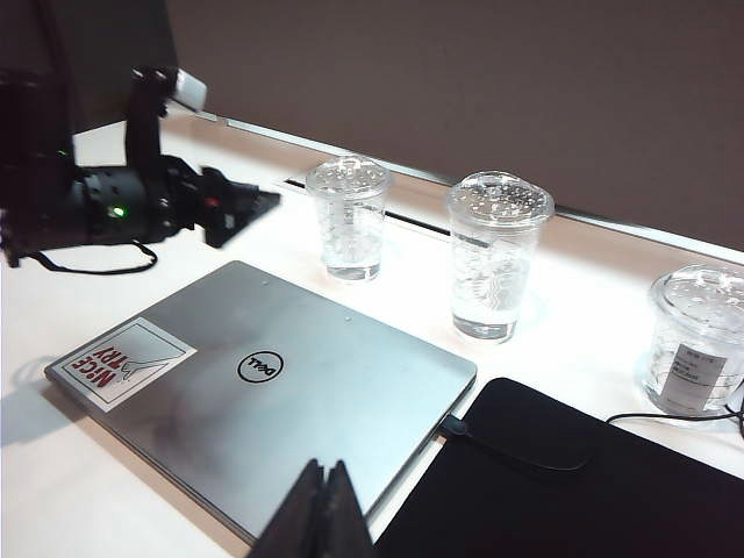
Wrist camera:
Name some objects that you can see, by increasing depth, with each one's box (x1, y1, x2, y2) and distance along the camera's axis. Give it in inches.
black mat: [377, 379, 744, 558], 15.0 in
clear plastic cup: [643, 264, 744, 416], 15.8 in
clear plastic cup: [448, 171, 555, 342], 17.6 in
silver Dell laptop: [45, 262, 475, 542], 18.3 in
clear plastic cup: [306, 155, 393, 281], 21.8 in

